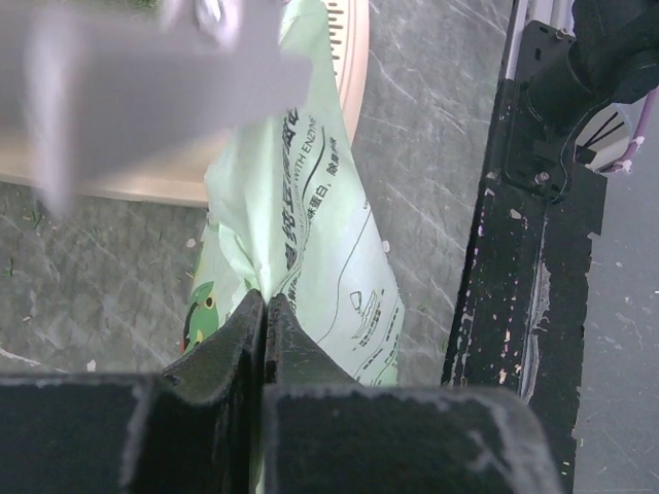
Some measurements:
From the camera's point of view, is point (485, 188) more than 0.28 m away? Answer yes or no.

Yes.

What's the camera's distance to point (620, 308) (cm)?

42.7 cm.

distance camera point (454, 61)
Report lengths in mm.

460 mm.

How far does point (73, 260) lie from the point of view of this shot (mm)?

308 mm.

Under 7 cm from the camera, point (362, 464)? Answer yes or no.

Yes.

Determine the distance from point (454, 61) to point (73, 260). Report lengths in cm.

39.9 cm.

